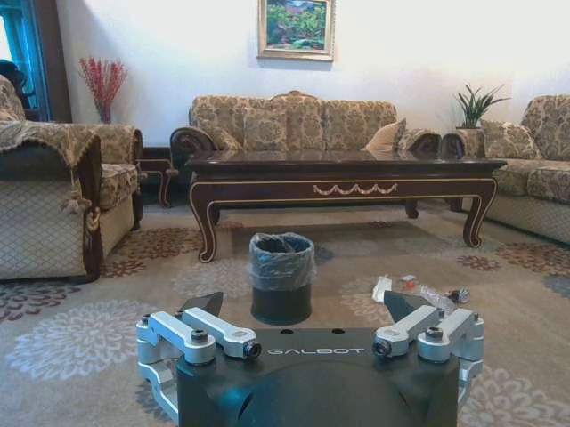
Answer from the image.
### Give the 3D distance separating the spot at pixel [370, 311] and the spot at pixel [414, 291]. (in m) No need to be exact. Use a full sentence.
The straight-line distance between the spot at pixel [370, 311] and the spot at pixel [414, 291] is 0.28 m.

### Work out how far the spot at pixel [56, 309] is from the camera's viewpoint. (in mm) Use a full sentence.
From where the picture was taken, the spot at pixel [56, 309] is about 1304 mm away.

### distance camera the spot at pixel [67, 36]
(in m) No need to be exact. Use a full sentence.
The spot at pixel [67, 36] has a depth from the camera of 3.20 m.

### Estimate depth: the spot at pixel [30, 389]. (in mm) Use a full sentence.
Measured from the camera, the spot at pixel [30, 389] is 909 mm away.

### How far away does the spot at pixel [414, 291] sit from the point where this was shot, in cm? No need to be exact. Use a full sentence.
The spot at pixel [414, 291] sits 148 cm from the camera.

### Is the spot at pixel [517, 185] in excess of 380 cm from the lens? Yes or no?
no

